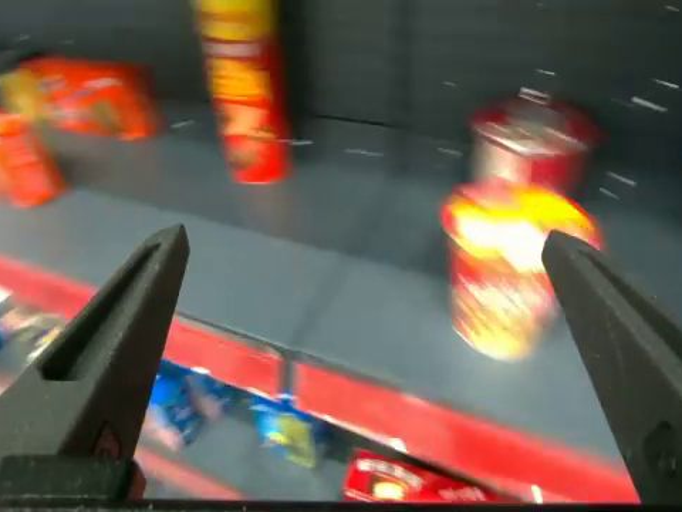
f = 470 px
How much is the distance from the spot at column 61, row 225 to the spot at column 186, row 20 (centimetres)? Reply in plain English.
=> Straight-line distance, the spot at column 61, row 225 to the spot at column 186, row 20: 29.6 centimetres.
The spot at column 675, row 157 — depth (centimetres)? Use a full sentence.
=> The z-distance from the camera to the spot at column 675, row 157 is 45.1 centimetres.
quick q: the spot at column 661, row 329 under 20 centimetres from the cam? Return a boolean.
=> True
